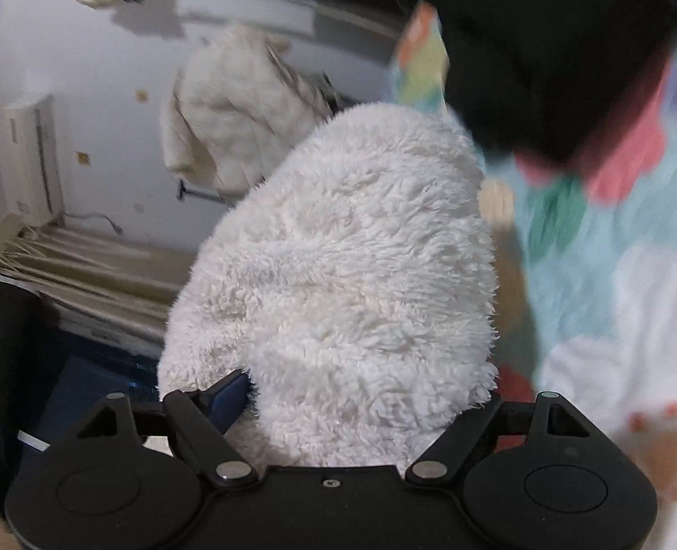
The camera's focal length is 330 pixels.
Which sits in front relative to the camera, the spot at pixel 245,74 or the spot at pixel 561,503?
The spot at pixel 561,503.
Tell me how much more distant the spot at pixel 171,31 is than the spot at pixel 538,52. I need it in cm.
About 74.8 cm.
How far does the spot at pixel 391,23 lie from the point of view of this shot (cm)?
About 78.9 cm.
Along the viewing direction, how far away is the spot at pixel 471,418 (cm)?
About 7.7 cm.
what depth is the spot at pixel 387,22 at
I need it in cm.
About 78.7 cm.
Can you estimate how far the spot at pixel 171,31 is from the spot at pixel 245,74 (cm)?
About 54.1 cm.
